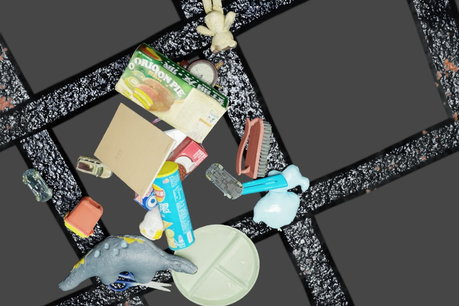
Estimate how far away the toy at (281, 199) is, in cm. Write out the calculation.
Edge pixels: (295, 165), (269, 226)
Actual size across the line of sight ≈ 16.8 cm
Size in the image = sqrt((295 - 269)^2 + (226 - 165)^2) = 66 px
Focal length ≈ 470 px
Depth = focal length * actual size / size in the image = 470 * 16.8 / 66 = 119.6 cm
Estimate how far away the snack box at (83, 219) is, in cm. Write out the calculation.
Edge pixels: (95, 201), (73, 232)
Actual size across the line of sight ≈ 9.5 cm
Size in the image = sqrt((95 - 73)^2 + (232 - 201)^2) = 38 px
Depth = focal length * actual size / size in the image = 470 * 9.5 / 38 = 117.5 cm
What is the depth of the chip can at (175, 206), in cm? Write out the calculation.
Edge pixels: (163, 163), (183, 249)
Actual size across the line of sight ≈ 20.7 cm
Size in the image = sqrt((183 - 163)^2 + (249 - 163)^2) = 88 px
Depth = focal length * actual size / size in the image = 470 * 20.7 / 88 = 110.6 cm
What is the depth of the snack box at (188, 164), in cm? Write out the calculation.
Edge pixels: (189, 137), (147, 211)
Actual size across the line of sight ≈ 20.7 cm
Size in the image = sqrt((189 - 147)^2 + (211 - 137)^2) = 85 px
Depth = focal length * actual size / size in the image = 470 * 20.7 / 85 = 114.5 cm
